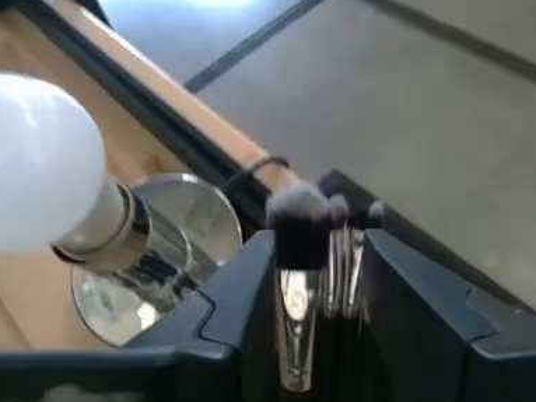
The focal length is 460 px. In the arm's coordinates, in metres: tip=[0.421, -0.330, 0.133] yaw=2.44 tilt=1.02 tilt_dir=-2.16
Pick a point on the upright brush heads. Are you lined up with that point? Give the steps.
Upright brush heads: pixel (308, 213)
Spot straight below the gripper: (333, 276)
Error right in the picture ~ -0.004 m
Error up in the picture ~ 0.016 m
Picture right, in the arm's axes = (cos(yaw), sin(yaw)) = (cos(2.44), sin(2.44)) = (-0.764, 0.645)
Picture up, in the arm's axes = (-sin(yaw), cos(yaw)) = (-0.645, -0.764)
Move = error right * picture right + error up * picture up = -0.004 * (-0.764, 0.645) + 0.016 * (-0.645, -0.764) = (-0.007, -0.015) m
Goal = tip + move = (0.421, -0.330) + (-0.007, -0.015) = (0.414, -0.345) m
Length of the move = sqrt((-0.007)**2 + (-0.015)**2) = 0.017 m
Lined up (within 0.02 m)? 0.017 < 0.02, so yes
